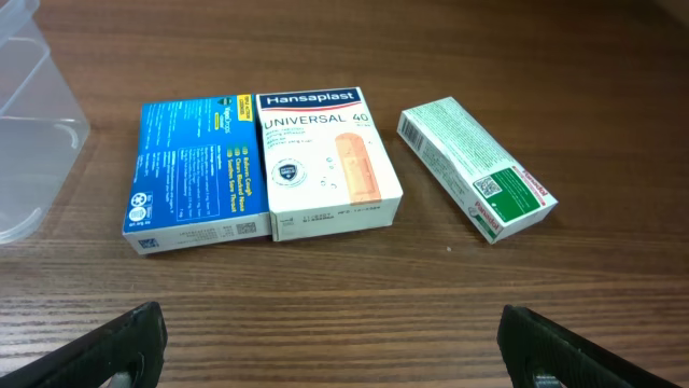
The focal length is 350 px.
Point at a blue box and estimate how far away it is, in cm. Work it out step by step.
Position in the image: (197, 205)
Edges: (133, 180), (261, 163)
Size in pixels = sqrt((261 - 133)^2 + (180 - 163)^2) = 129 px
True size: about 7.7 cm
Distance from the camera = focal length * true size / size in pixels = 350 * 7.7 / 129 = 20.9 cm
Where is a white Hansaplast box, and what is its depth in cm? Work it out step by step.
Position in the image: (334, 183)
Edges: (266, 168), (386, 152)
Size in pixels = sqrt((386 - 266)^2 + (168 - 152)^2) = 121 px
True size: about 7.6 cm
Distance from the camera = focal length * true size / size in pixels = 350 * 7.6 / 121 = 22.0 cm
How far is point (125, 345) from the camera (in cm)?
7.6
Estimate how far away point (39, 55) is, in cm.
21.3
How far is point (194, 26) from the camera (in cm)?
37.2
